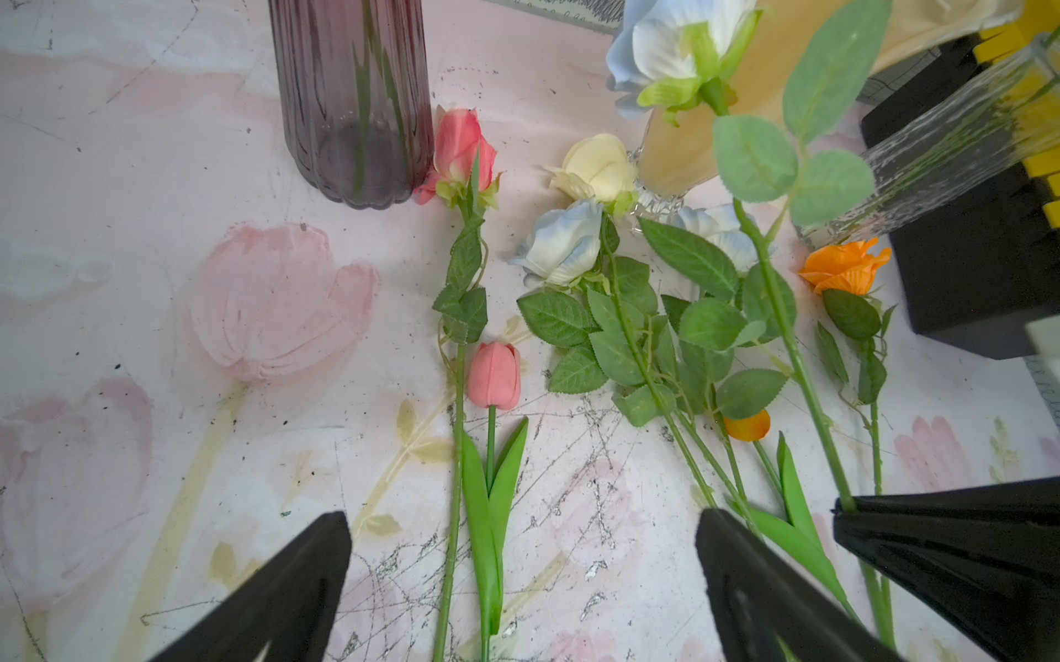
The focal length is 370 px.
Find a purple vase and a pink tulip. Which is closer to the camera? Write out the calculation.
Purple vase: at (351, 60), depth ≈ 19.2 cm
Pink tulip: at (494, 366), depth ≈ 24.6 cm
Comparison: 19.2 < 24.6
Closer to the camera: purple vase
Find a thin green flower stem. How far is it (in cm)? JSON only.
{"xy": [767, 463], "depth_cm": 32.1}
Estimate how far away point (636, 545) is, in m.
0.270
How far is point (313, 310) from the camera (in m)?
0.255
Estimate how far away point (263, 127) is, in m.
0.284
